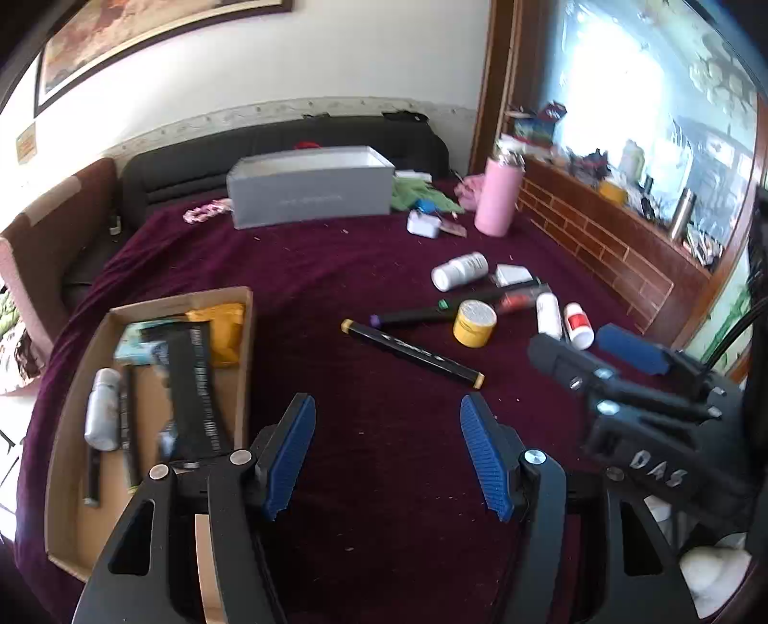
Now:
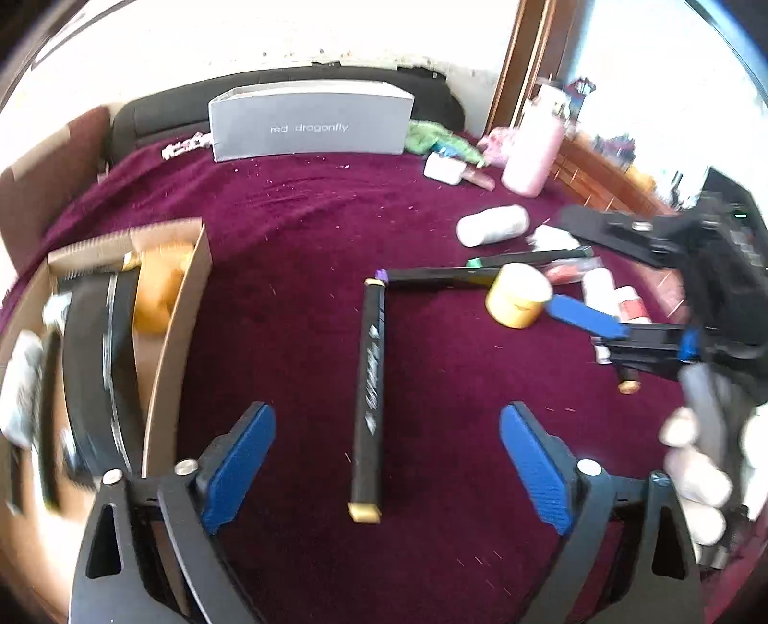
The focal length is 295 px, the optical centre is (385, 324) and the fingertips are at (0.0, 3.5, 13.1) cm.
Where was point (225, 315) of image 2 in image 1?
[272, 353]
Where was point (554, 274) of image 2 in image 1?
[507, 304]
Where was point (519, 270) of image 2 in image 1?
[472, 306]
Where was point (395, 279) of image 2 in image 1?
[386, 321]
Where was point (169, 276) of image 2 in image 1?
[230, 328]
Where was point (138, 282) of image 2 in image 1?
[209, 332]
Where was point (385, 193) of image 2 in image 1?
[377, 253]
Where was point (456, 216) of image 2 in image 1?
[431, 268]
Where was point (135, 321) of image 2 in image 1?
[212, 358]
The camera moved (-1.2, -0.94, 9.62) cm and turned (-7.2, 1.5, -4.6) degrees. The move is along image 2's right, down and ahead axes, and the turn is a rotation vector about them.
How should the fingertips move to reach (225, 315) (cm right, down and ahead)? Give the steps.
Match in image 1: (272, 353)
Lens distortion: too large to triangulate
Estimated depth ≈ 17.5 cm
Right of the camera ≈ -10.6 cm
Down from the camera ≈ -0.6 cm
Offset = (right, down, depth) - fingertips = (-10.6, -0.6, 17.5) - (0.0, 3.5, 13.1) = (-10.6, -4.1, 4.4) cm
Is that point where the fingertips would close? no
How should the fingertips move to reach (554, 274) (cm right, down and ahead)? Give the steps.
Match in image 1: (507, 304)
Lens distortion: too large to triangulate
Estimated depth ≈ 23.7 cm
Right of the camera ≈ 15.6 cm
Down from the camera ≈ -4.7 cm
Offset = (right, down, depth) - fingertips = (15.6, -4.7, 23.7) - (0.0, 3.5, 13.1) = (15.6, -8.2, 10.6) cm
Is that point where the fingertips would close? no
